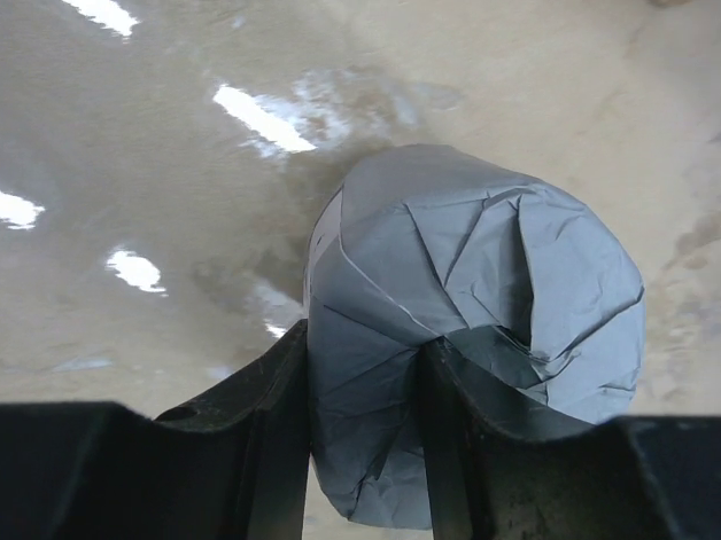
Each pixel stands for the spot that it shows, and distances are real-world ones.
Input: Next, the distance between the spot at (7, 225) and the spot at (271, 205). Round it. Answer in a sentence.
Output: The real-world distance between the spot at (7, 225) and the spot at (271, 205) is approximately 11 centimetres.
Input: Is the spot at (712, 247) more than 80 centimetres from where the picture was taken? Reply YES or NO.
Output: NO
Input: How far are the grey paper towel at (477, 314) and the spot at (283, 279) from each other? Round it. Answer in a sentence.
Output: As the crow flies, the grey paper towel at (477, 314) to the spot at (283, 279) is 14 centimetres.
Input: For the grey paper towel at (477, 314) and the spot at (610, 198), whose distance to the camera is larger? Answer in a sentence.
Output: Between the grey paper towel at (477, 314) and the spot at (610, 198), the one lying at greater depth is the spot at (610, 198).
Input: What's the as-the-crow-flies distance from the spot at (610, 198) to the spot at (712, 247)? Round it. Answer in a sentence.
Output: Between the spot at (610, 198) and the spot at (712, 247), the distance is 13 centimetres.
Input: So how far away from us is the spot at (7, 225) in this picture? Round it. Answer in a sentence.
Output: Measured from the camera, the spot at (7, 225) is 19 centimetres away.
